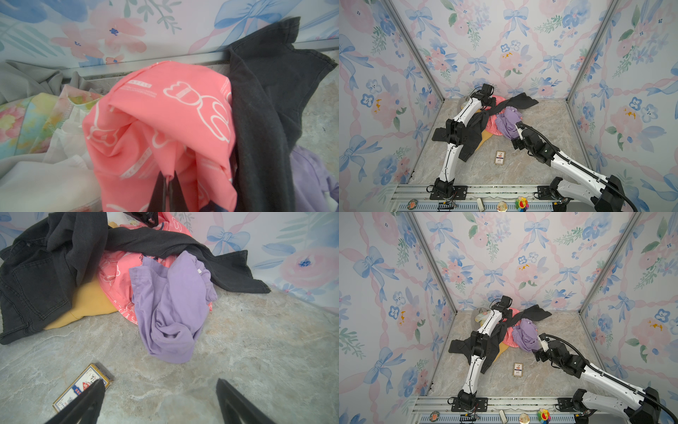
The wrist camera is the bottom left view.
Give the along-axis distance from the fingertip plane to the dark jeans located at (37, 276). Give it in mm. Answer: about 220 mm
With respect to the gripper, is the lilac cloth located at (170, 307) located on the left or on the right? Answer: right
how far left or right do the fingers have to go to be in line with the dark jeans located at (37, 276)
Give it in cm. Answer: 27.6 cm to the left
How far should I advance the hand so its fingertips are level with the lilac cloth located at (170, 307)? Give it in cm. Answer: about 18.6 cm
